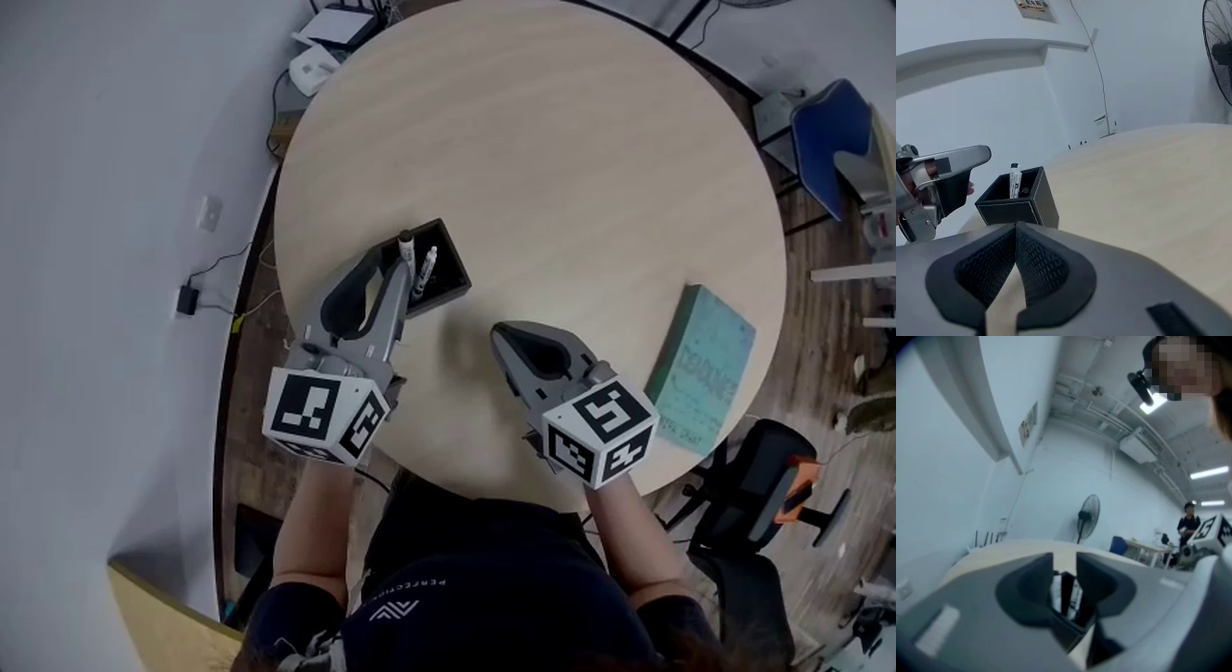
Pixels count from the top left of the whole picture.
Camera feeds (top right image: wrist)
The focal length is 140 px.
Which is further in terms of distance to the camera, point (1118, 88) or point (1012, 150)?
point (1118, 88)

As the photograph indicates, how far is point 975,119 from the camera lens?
0.67m

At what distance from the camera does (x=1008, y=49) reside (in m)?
0.75

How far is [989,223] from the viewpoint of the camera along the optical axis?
0.18 metres

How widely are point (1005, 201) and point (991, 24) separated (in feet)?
3.32

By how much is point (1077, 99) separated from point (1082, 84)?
7.73 inches

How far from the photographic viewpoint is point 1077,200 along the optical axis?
1.077ft

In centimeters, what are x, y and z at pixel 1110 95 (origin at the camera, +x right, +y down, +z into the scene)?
(55.3, -78.2, 151.4)

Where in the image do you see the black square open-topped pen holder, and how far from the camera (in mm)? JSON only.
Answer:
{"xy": [1023, 204], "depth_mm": 161}

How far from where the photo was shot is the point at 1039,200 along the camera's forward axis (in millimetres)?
180

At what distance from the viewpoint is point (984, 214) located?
172 mm

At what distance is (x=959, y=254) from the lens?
0.06 meters

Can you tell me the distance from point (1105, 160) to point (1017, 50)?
1.03 m

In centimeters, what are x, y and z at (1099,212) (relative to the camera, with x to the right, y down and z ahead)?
(6.8, 8.5, 27.7)

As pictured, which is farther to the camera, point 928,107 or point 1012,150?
point 1012,150

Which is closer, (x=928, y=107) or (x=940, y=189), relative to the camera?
(x=940, y=189)

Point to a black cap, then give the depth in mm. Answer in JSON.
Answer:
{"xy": [1014, 165], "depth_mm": 223}

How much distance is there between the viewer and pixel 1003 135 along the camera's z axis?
826 mm

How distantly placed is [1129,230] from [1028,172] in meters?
0.19
